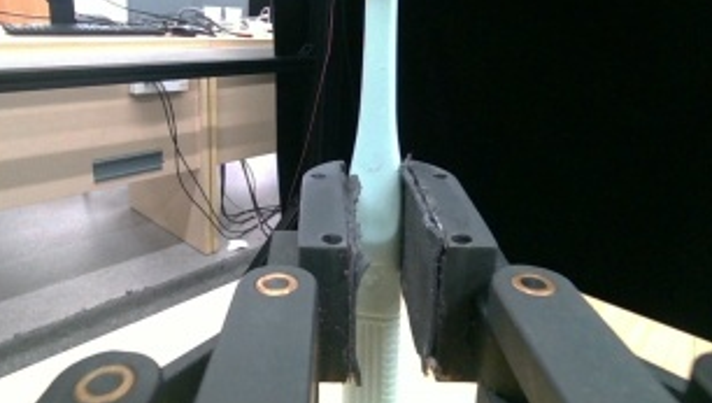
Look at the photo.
what is distance of the toothbrush near (378, 131) to the camera
Measure in inches. Answer in JSON. Answer: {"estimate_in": 4.2}
Tell me if pixel (599, 168) is nearer to the camera than 100 inches. Answer in JSON. Answer: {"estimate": true}
Which one is closer up, pixel (613, 22) or pixel (38, 189)? Answer in JSON. Answer: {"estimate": "pixel (613, 22)"}
Tell me which of pixel (371, 345) and pixel (280, 38) sits nearer to the lens. Answer in JSON. Answer: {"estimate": "pixel (371, 345)"}
Please report how much more distance separates the camera from pixel (26, 292) than from pixel (501, 380). Measure in inches. Answer in JSON. Answer: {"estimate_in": 54.8}
Now find how far the toothbrush near (378, 131) is from pixel (501, 380). Measure in inches. Answer in JSON. Answer: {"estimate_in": 2.1}
Tell me the distance between pixel (280, 38) and pixel (26, 292). Measure in inches. Answer in JSON. Answer: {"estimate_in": 42.2}
